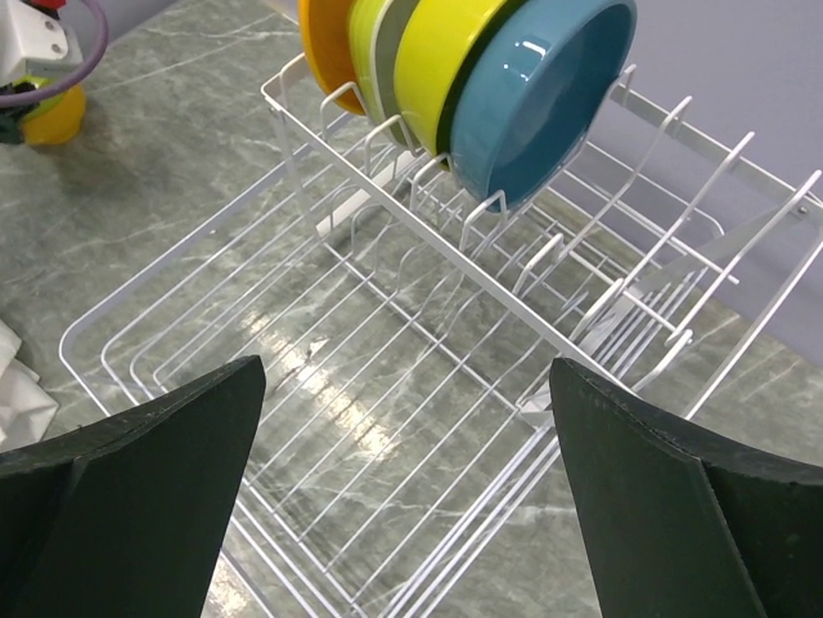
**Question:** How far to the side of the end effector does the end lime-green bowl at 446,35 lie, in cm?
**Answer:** 1.5 centimeters right

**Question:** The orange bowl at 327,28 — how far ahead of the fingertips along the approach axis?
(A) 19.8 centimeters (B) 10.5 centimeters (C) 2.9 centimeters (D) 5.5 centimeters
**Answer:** A

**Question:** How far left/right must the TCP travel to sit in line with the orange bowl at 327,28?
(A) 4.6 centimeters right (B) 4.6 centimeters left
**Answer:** B

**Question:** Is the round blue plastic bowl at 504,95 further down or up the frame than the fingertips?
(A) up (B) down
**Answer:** A

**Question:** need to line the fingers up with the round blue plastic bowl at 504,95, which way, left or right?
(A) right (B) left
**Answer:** A

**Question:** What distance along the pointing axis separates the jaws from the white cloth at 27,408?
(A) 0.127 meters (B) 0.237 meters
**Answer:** A

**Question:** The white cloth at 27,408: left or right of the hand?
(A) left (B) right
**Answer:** A

